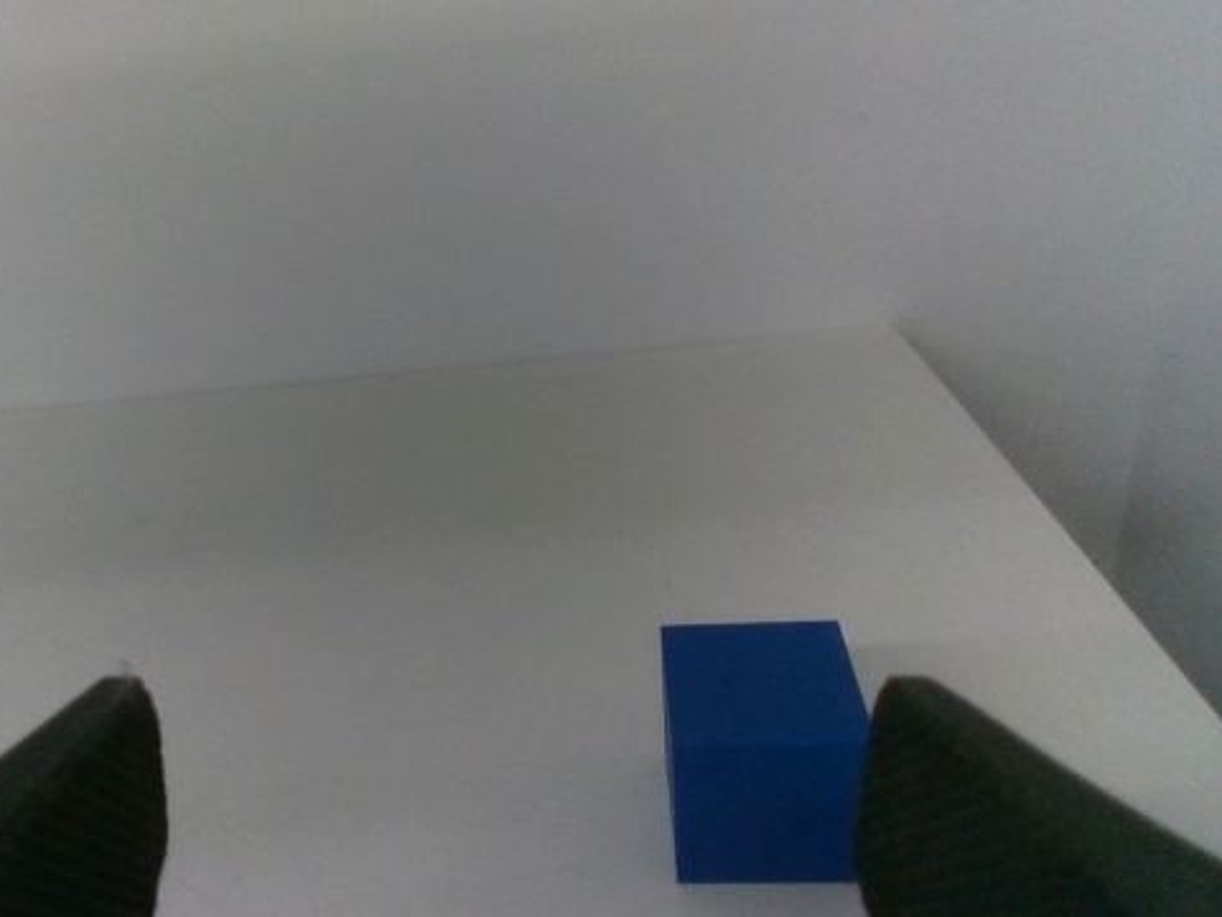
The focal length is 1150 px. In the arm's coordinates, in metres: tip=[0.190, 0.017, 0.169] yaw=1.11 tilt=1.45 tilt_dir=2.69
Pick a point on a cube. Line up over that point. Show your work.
Cube: at (765, 747)
Spot straight below the gripper: below the image
Offset right in the image ~ 0.062 m
Offset up in the image ~ 0.131 m
Image right, in the arm's axes = (cos(yaw), sin(yaw)) = (cos(1.11), sin(1.11)) = (0.445, 0.896)
Image up, in the arm's axes = (-sin(yaw), cos(yaw)) = (-0.896, 0.445)
Move = offset right * image right + offset up * image up = 0.062 * (0.445, 0.896) + 0.131 * (-0.896, 0.445) = (-0.090, 0.114) m
New position = tip + move = (0.190, 0.017) + (-0.090, 0.114) = (0.100, 0.131) m
Length of the move = sqrt((-0.090)**2 + 0.114**2) = 0.145 m
Lined up already (within 0.02 m)? 0.145 >= 0.02, so no
